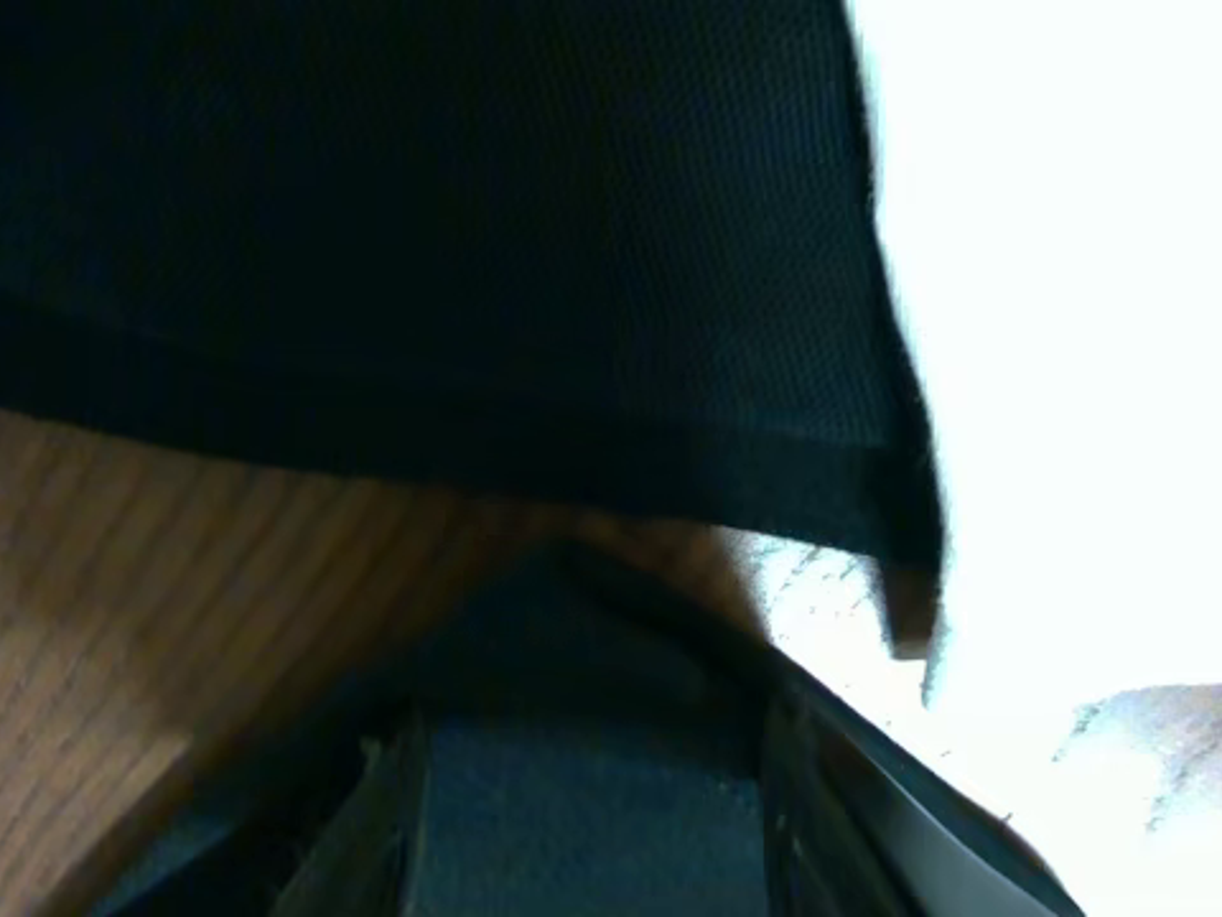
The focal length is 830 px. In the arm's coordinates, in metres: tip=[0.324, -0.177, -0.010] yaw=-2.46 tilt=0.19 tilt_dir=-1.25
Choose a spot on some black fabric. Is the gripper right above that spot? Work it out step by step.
Black fabric: pixel (451, 240)
Where the gripper would land: (589, 732)
Error right in the picture ≈ -0.012 m
Error up in the picture ≈ 0.058 m
Picture right, in the arm's axes = (cos(yaw), sin(yaw)) = (cos(-2.46), sin(-2.46)) = (-0.777, -0.630)
Picture up, in the arm's axes = (-sin(yaw), cos(yaw)) = (0.630, -0.777)
Move = error right · picture right + error up · picture up = -0.012 · (-0.777, -0.630) + 0.058 · (0.630, -0.777) = (0.046, -0.038) m
Goal = tip + move = (0.324, -0.177) + (0.046, -0.038) = (0.370, -0.215) m
Length of the move = √(0.046² + (-0.038)²) = 0.060 m
Lined up (within 0.02 m)? 0.060 ≥ 0.02, so no
